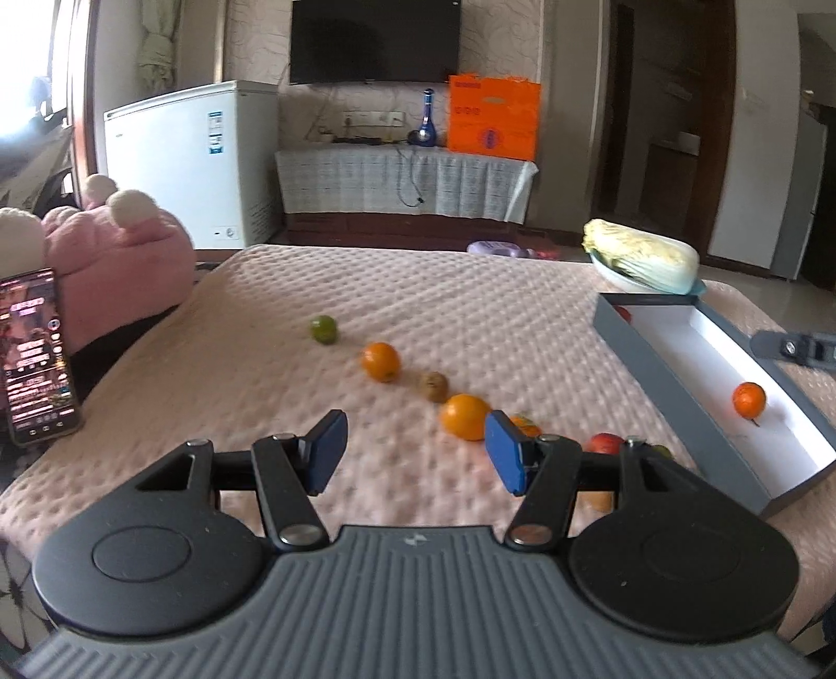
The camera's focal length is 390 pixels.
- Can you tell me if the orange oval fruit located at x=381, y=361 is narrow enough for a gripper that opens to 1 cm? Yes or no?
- No.
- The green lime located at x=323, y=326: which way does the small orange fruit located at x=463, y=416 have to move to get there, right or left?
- Left.
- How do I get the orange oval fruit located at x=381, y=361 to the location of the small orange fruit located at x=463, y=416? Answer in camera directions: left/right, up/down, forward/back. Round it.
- Right: 6 cm, down: 3 cm, back: 6 cm.
